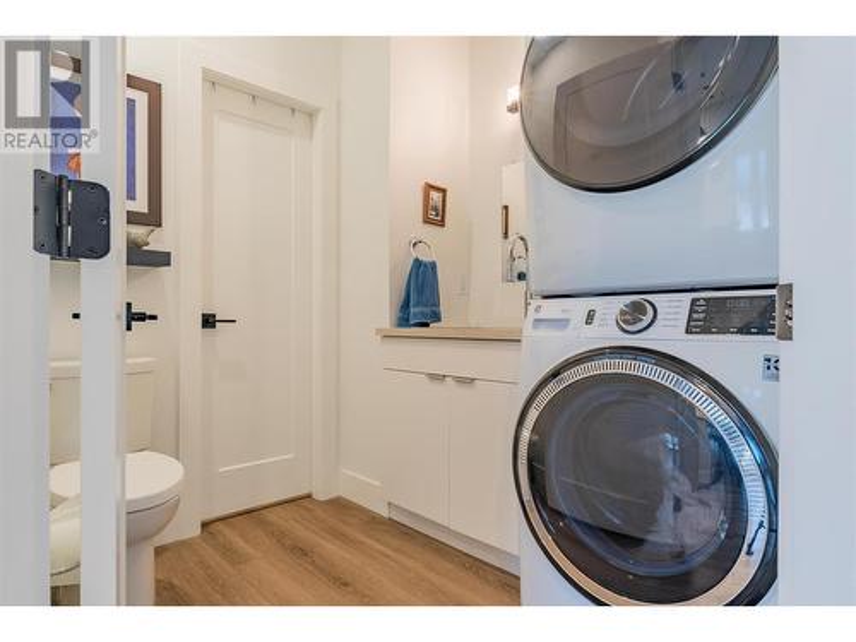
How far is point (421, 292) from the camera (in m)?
2.17
